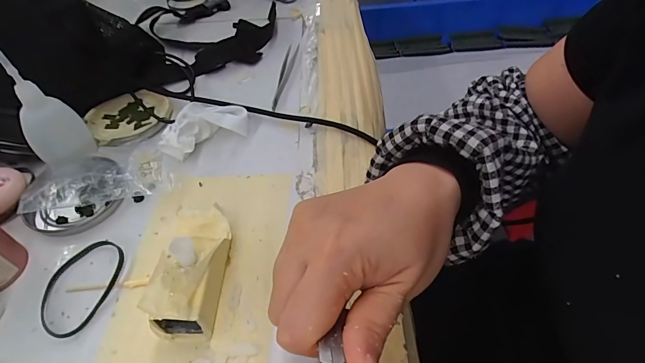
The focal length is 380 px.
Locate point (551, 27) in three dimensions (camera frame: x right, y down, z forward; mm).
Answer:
(455, -306, 761)

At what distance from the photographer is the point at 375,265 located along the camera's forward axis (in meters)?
0.172

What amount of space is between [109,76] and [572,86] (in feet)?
1.366

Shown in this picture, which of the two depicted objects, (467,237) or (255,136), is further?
(255,136)

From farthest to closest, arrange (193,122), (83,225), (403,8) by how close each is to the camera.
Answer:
(403,8)
(193,122)
(83,225)

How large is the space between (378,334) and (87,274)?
0.749ft

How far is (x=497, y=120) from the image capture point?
289 millimetres

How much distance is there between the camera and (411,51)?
29.75 inches

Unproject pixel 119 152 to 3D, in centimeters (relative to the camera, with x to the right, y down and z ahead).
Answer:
(-18.5, -2.6, 34.9)

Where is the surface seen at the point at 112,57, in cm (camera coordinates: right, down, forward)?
(-21.5, -12.7, 39.3)

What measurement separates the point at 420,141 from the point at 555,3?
762 mm

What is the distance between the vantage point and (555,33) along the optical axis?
29.65 inches

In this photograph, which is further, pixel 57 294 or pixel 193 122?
pixel 193 122

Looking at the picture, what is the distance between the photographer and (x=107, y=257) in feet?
0.941

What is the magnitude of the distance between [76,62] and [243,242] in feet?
0.843

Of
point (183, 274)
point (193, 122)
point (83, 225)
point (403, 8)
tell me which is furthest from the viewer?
point (403, 8)

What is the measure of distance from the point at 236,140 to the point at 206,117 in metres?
0.034

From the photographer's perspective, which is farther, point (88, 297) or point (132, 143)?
point (132, 143)

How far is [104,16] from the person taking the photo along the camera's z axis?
1.341ft

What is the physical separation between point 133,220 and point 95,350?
3.94 inches

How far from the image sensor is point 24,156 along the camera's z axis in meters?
0.350

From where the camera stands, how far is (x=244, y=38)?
0.462 m

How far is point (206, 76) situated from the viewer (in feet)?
1.461
